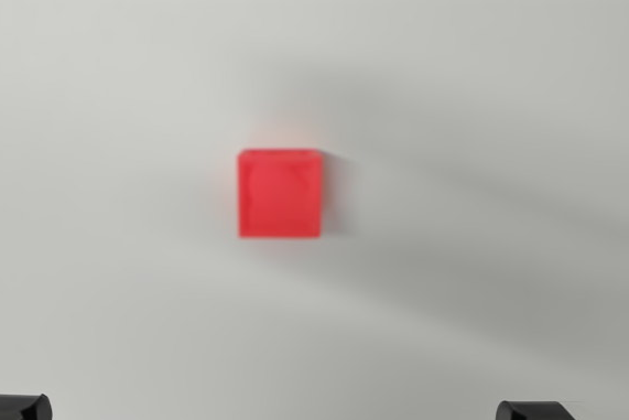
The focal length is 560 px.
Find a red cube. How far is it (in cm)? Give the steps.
Location: (280, 179)
Opposite edges: (239, 192), (321, 192)
Apparent size = 321 - 239 = 82 px
Actual size: about 5.2 cm
Depth = focal length * actual size / apparent size = 560 * 5.2 / 82 = 35.5 cm
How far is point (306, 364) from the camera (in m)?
0.451
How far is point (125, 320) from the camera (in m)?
0.440
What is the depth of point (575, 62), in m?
0.384
